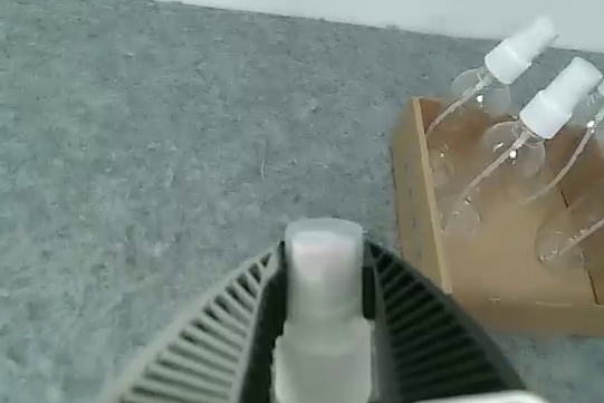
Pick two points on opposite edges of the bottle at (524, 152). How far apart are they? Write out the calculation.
Real size ≈ 4.9 cm
Endpoints: (490, 128), (543, 166)
Size in pixels = √((543 − 490)² + (166 − 128)²) = 65 px
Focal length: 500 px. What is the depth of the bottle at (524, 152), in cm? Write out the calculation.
Depth = focal length × real size / size in pixels = 500 × 4.9 / 65 = 37.7 cm
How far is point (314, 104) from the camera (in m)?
0.490
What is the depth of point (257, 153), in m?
0.439
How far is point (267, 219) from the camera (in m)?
0.399
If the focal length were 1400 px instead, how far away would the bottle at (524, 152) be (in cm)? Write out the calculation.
Depth = focal length × real size / size in pixels = 1400 × 4.9 / 65 = 105.5 cm
